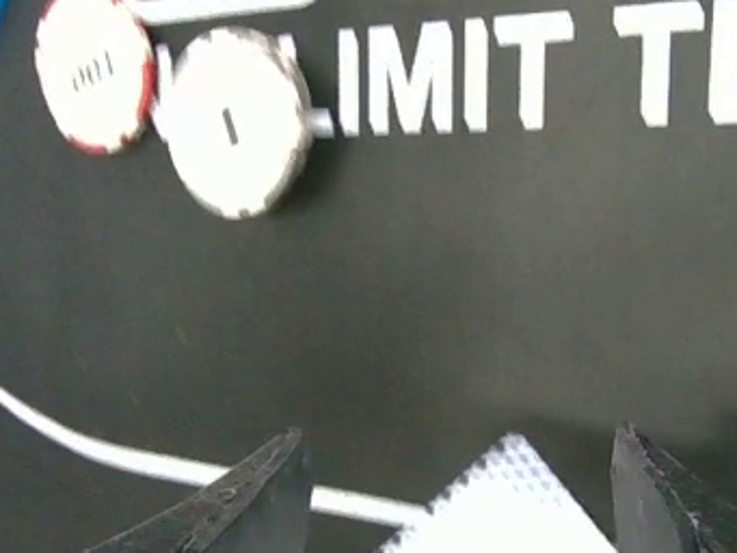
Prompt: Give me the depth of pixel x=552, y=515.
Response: around 18.6 centimeters

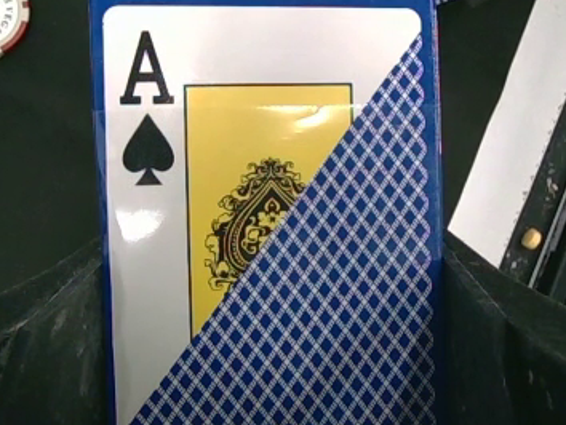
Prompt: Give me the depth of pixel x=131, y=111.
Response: around 11.3 centimeters

